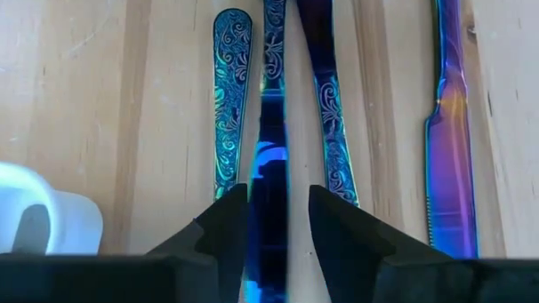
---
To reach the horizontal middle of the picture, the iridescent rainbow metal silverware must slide left.
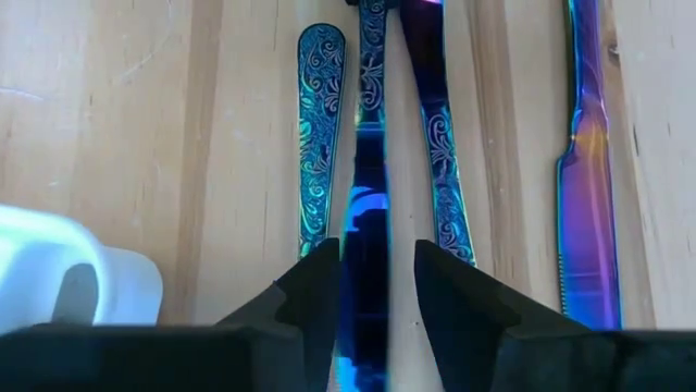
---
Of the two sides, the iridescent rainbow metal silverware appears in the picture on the right.
